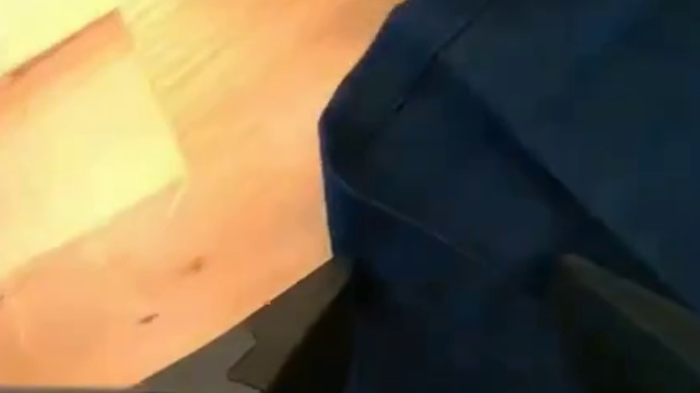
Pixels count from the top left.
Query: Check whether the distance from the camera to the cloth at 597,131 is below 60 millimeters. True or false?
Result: false
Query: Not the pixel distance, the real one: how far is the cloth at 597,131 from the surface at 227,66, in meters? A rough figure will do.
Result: 0.08 meters
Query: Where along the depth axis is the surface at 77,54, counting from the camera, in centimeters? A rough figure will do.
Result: 13 centimeters
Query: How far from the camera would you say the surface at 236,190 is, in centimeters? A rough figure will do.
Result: 12 centimeters
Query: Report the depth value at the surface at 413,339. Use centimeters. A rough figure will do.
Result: 11 centimeters
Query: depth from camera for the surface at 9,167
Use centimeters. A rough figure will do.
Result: 14 centimeters
